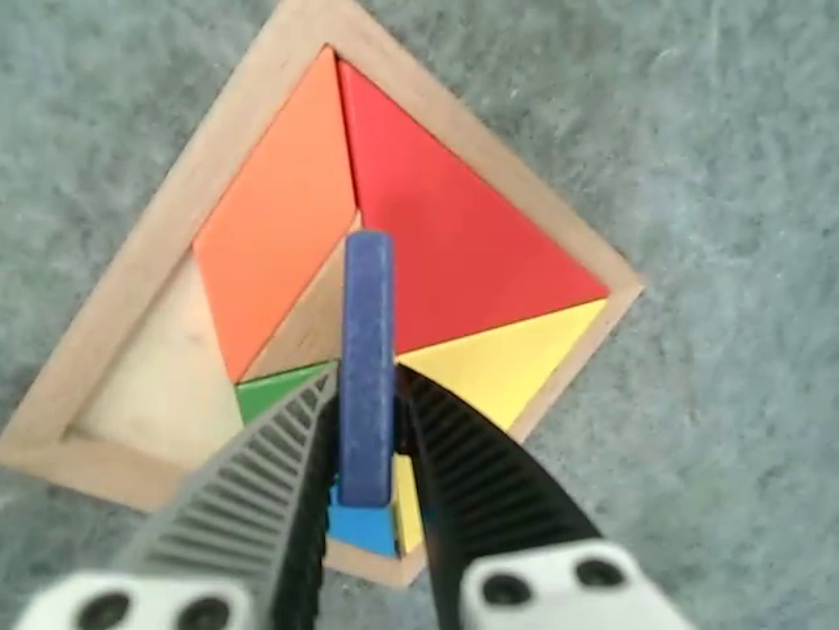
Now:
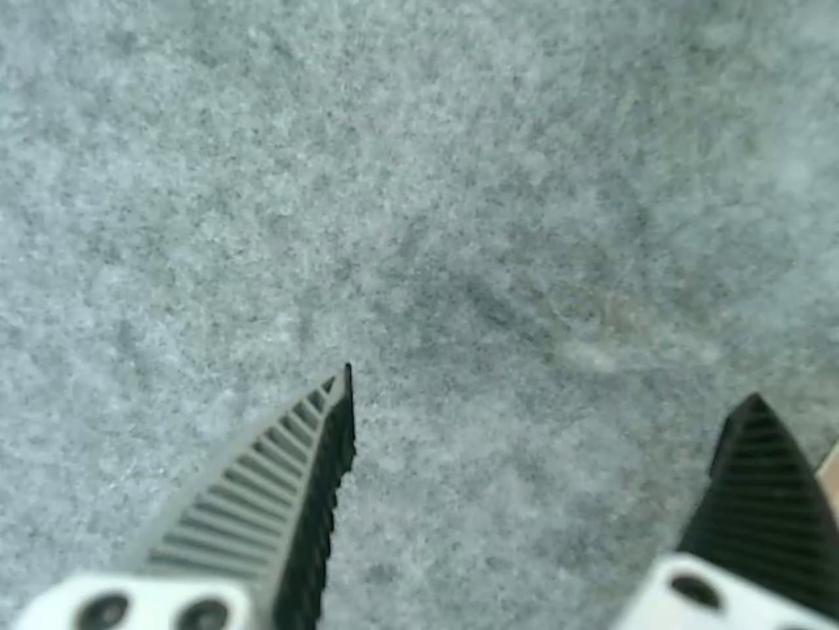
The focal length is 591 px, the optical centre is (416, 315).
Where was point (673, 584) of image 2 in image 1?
on the gripper
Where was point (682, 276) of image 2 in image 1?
out of view
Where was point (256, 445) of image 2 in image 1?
on the gripper
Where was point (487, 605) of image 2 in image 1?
out of view
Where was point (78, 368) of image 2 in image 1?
out of view
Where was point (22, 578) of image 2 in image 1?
out of view
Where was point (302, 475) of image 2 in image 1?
on the gripper
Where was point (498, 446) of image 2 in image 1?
out of view
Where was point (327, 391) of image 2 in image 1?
on the gripper
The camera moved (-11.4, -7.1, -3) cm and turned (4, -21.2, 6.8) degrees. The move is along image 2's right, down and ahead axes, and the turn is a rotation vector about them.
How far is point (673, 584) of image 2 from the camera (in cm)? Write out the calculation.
Same point in image 1: it moves with the camera, so can't triangulate
Depth by eye ≈ 7.1 cm
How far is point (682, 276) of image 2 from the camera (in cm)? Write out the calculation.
Same point in image 1: out of view, so can't triangulate
Depth by eye ≈ 15.0 cm
